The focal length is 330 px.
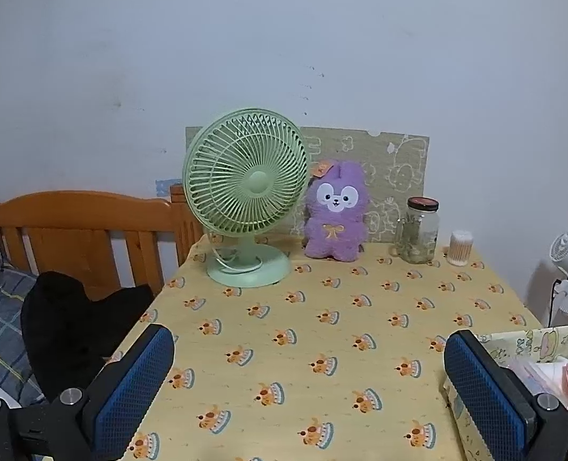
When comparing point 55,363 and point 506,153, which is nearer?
point 55,363

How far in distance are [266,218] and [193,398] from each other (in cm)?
30.9

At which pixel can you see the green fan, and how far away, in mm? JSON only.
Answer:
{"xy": [245, 192], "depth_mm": 498}

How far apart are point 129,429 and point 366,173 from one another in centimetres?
74.5

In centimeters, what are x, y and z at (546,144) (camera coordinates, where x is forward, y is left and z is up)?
(66.2, -71.4, 24.3)

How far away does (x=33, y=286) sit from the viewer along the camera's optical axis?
671mm

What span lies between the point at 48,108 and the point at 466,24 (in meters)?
1.169

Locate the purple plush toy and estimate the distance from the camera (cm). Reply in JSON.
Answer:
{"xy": [334, 213], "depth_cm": 68.5}

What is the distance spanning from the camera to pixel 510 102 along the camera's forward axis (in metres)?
0.644

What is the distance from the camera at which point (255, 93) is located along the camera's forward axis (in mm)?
709

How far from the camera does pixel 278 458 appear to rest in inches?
10.72

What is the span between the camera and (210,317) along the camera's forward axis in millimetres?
506

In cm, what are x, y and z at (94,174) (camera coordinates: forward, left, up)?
(80.4, 53.5, 15.7)

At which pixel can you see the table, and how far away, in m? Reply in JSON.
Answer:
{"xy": [304, 367], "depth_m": 0.404}

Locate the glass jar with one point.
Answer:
(419, 230)

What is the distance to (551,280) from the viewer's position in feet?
2.600

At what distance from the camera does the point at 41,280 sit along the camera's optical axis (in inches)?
26.50

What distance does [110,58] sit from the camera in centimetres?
69.3

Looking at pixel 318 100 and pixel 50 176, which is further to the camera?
pixel 50 176

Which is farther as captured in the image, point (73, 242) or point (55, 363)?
point (73, 242)

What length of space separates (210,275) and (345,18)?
640mm
